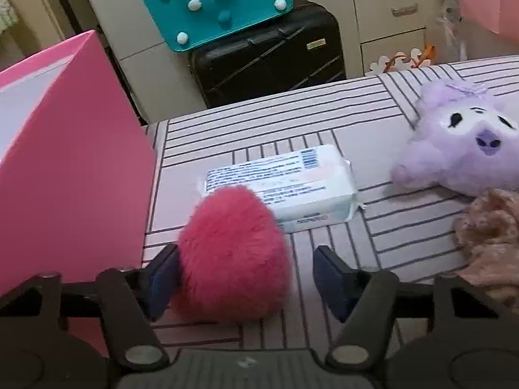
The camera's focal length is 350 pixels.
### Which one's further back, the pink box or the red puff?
the red puff

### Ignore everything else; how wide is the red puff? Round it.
5 cm

